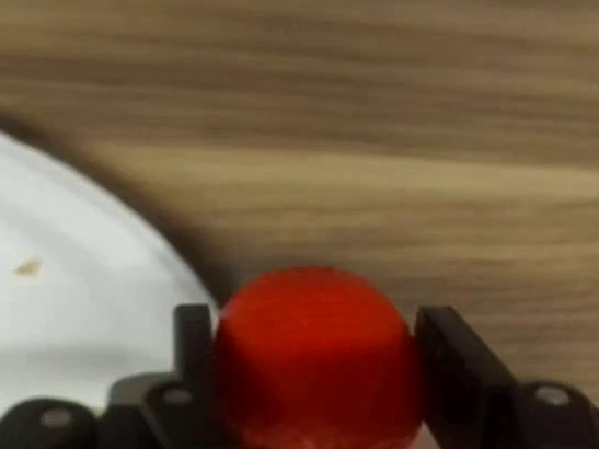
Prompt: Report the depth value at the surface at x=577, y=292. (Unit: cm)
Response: The camera is 23.3 cm from the surface at x=577, y=292.

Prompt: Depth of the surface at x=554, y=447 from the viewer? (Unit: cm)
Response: It's about 11.3 cm away.

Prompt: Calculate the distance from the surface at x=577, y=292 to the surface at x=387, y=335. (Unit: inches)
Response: Straight line: 3.7 in.

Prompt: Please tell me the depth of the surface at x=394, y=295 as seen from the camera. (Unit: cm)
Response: The surface at x=394, y=295 sits about 22.7 cm away.

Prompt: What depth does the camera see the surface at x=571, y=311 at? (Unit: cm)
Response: Maybe 23.5 cm.

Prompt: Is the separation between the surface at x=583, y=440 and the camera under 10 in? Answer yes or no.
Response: yes

